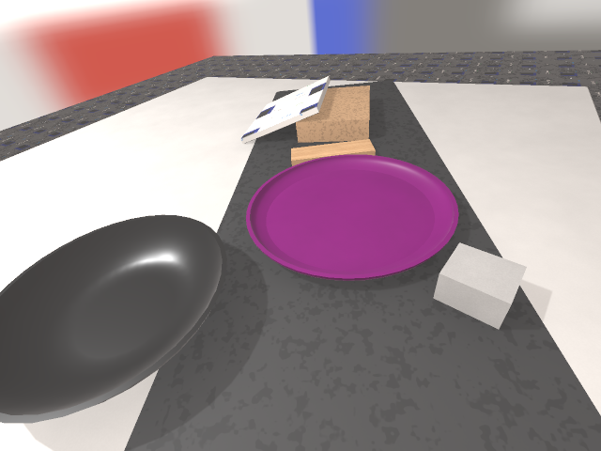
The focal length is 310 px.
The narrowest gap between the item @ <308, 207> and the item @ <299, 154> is 0.012 m.
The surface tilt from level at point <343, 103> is 0 deg.
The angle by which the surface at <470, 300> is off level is 90 deg.
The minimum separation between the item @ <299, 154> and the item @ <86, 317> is 0.137 m.
